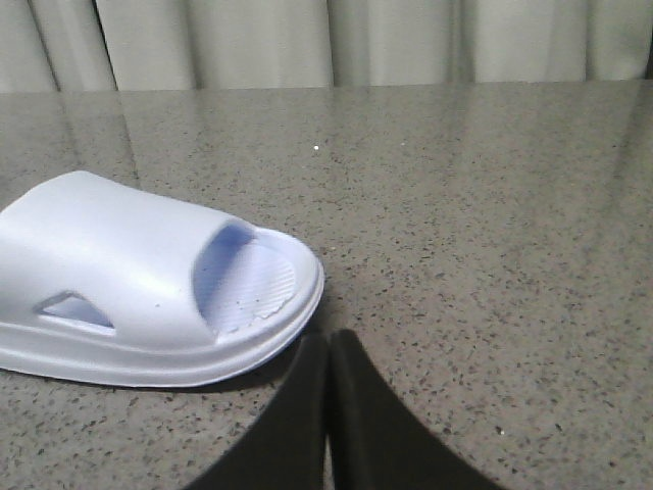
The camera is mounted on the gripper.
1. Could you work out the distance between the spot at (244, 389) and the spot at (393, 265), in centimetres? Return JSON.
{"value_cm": 11}
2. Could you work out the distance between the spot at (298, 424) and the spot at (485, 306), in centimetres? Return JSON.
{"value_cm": 17}
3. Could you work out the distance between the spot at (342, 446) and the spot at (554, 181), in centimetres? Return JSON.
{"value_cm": 32}
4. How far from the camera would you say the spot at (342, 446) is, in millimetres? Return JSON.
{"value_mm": 81}
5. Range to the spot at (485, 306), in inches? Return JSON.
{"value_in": 9}
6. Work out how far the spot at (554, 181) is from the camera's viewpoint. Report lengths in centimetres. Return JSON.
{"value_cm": 35}
